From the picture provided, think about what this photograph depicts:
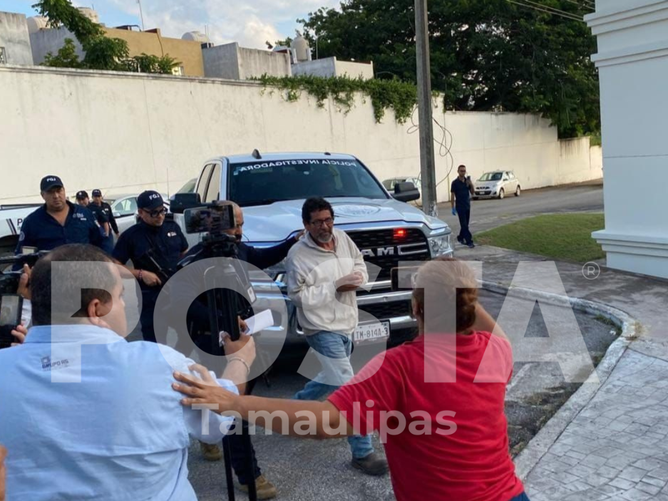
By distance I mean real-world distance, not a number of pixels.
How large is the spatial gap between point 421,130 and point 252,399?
512 inches

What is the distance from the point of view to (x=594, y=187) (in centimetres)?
3578

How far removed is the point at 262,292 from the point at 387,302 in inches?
42.7

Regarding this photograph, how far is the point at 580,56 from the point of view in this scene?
3675 cm

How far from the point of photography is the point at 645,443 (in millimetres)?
4230

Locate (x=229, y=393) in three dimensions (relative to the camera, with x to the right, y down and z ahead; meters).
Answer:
(-0.33, 0.45, 2.06)

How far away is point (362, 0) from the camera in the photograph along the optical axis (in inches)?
1563

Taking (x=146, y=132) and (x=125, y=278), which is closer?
(x=125, y=278)

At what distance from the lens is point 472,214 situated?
23494mm

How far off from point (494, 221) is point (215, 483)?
16583 mm

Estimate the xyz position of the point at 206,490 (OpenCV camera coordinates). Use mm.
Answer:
(-780, 1474, 4019)

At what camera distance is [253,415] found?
6.89 feet

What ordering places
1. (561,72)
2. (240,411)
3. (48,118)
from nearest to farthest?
(240,411)
(48,118)
(561,72)

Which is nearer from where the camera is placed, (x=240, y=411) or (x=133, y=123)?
(x=240, y=411)

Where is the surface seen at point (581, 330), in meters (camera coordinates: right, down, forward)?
(2.68, 0.87, 7.08)

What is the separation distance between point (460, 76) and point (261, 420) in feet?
122

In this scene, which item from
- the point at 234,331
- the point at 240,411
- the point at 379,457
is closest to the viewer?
the point at 240,411

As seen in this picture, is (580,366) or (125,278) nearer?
(125,278)

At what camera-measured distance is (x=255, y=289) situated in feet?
17.2

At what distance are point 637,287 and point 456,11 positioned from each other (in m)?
30.5

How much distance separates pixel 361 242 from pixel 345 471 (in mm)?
2042

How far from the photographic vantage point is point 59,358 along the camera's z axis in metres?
1.82

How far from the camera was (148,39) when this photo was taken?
34.3 meters
